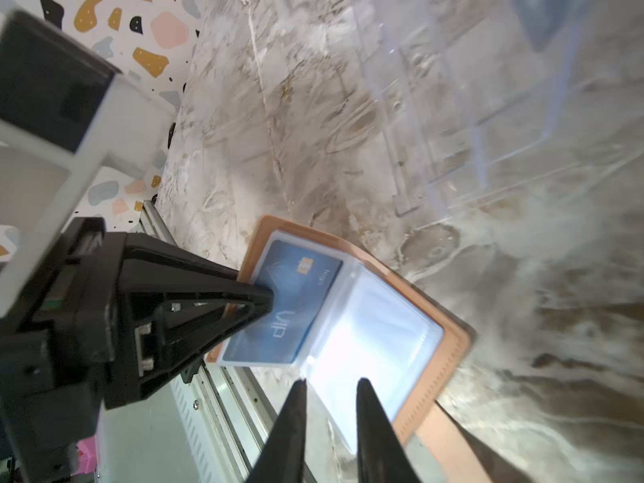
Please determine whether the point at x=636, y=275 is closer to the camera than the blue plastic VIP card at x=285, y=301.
Yes.
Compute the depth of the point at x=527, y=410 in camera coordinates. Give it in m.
0.118 m.
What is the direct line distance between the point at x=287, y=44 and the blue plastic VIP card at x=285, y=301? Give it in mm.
254 mm.
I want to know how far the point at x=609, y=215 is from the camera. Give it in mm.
107 mm.
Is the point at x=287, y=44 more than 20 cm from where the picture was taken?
Yes.
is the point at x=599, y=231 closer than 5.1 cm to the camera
No.
